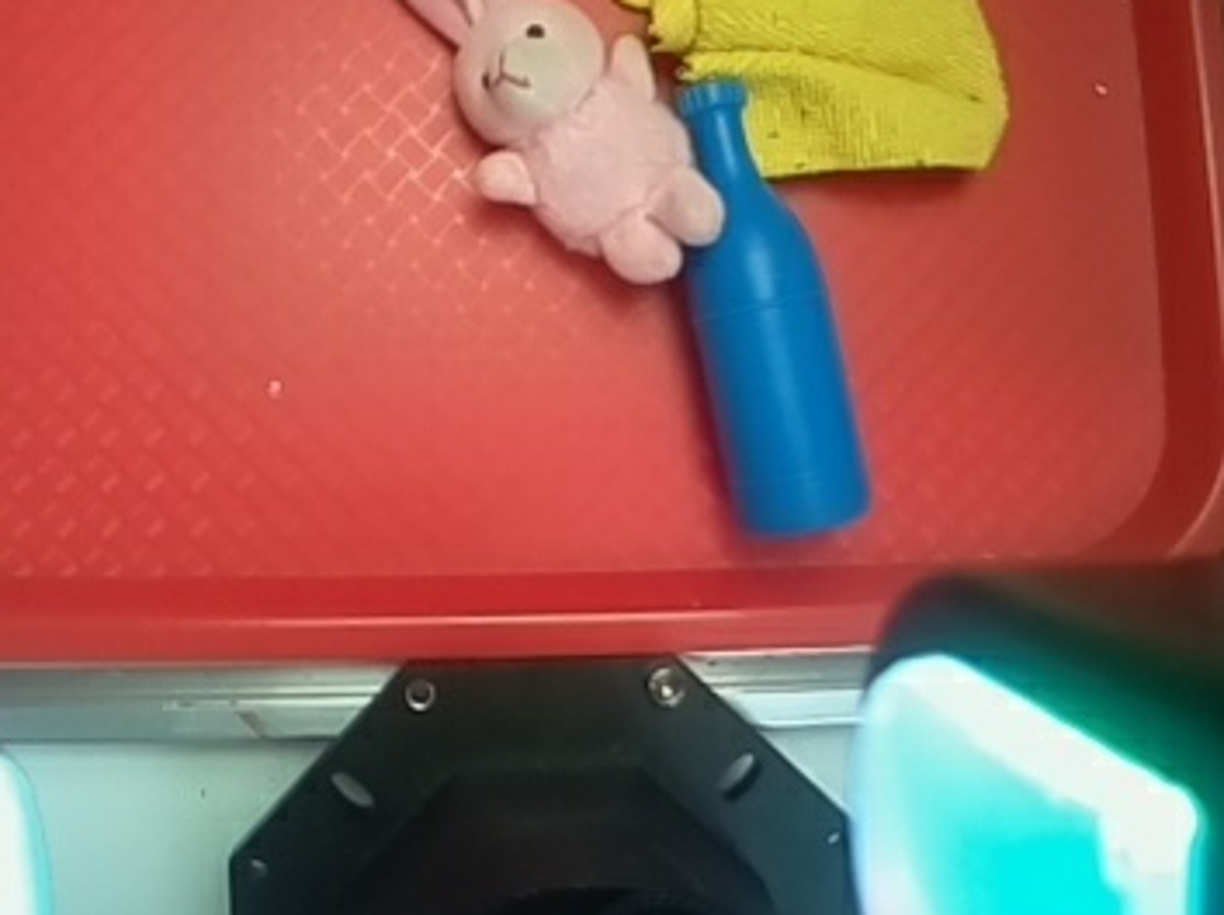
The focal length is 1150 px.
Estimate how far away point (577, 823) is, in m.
0.239
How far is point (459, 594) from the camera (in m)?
0.285
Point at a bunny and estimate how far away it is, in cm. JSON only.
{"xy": [563, 109], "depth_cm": 26.8}
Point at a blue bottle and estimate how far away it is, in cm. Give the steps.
Position in the image: (768, 324)
Edges: (712, 85), (810, 535)
Size in the image = √((810 − 712)² + (535 − 85)²) = 461 px
Physical size ≈ 10.9 cm
Depth = focal length × physical size / size in the image = 1150 × 10.9 / 461 = 27.2 cm
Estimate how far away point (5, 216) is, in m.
0.297
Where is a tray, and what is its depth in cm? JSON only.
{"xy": [26, 393], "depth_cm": 29.4}
